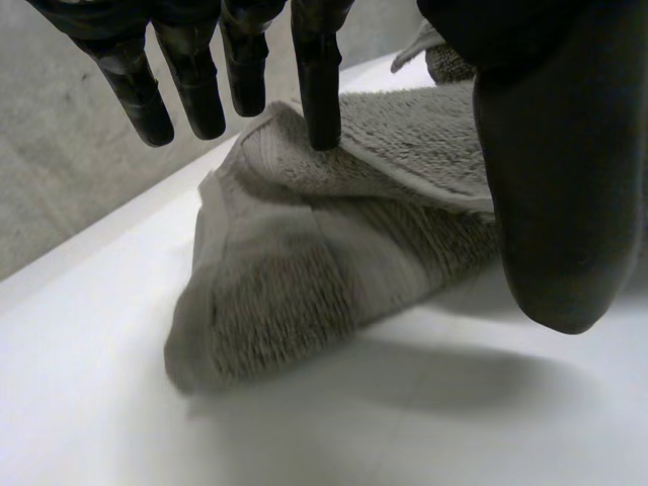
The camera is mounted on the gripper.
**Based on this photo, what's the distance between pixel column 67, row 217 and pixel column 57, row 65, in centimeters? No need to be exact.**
19 cm

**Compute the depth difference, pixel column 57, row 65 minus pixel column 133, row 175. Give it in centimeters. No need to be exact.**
-8 cm

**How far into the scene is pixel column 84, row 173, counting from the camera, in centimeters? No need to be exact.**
53 cm

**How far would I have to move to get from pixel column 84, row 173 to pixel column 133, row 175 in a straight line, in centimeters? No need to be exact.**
6 cm

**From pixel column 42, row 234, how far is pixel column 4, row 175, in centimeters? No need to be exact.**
8 cm

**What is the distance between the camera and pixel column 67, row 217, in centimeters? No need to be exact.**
52 cm

